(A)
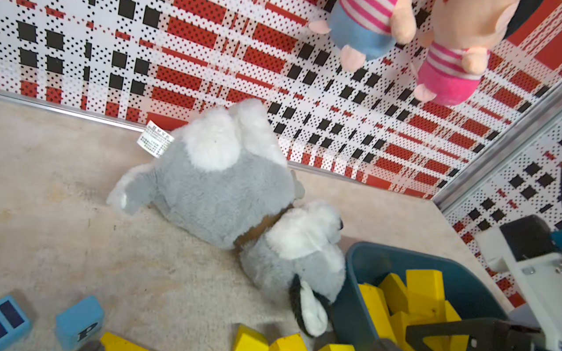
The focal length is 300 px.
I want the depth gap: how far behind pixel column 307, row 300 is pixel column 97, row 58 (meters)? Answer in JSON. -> {"value_m": 0.115}
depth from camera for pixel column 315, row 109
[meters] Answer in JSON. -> {"value_m": 0.564}
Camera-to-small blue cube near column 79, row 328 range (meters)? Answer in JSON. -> {"value_m": 0.194}
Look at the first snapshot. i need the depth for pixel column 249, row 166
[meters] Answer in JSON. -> {"value_m": 0.304}
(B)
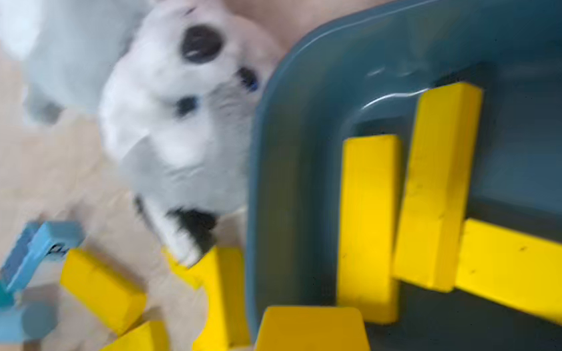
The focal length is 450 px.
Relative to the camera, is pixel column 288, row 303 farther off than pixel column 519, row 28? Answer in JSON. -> {"value": true}
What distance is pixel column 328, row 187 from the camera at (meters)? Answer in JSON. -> {"value_m": 0.259}
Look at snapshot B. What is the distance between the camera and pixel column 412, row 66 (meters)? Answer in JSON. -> {"value_m": 0.222}
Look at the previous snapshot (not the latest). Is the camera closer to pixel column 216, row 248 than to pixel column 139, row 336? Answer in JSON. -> {"value": false}
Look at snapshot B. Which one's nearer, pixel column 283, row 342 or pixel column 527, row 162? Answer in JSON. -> {"value": "pixel column 283, row 342"}
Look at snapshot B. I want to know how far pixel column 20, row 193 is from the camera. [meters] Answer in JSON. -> {"value_m": 0.473}
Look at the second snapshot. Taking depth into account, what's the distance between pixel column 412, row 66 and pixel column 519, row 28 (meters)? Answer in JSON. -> {"value_m": 0.051}
